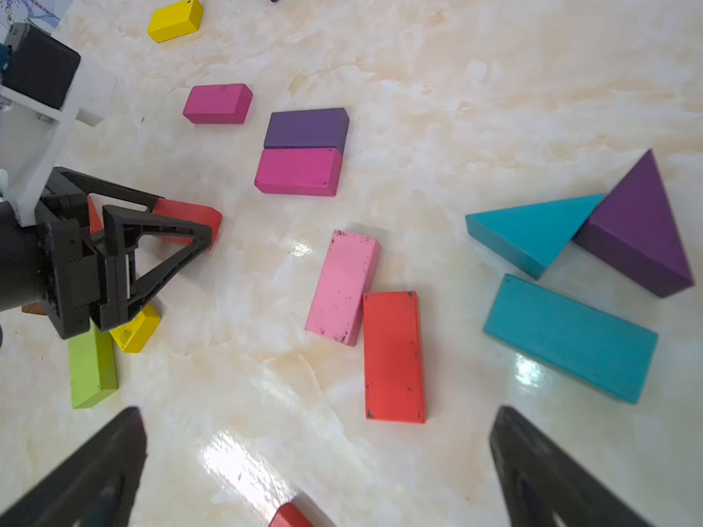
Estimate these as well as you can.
[INFO] the red brick at pixel 395,358 vs the teal brick at pixel 572,336 closer to fingers: the red brick
[INFO] distance camera to the pink brick at pixel 341,288: 210 mm
[INFO] the pink brick at pixel 341,288 sideways correction: right: 13 mm
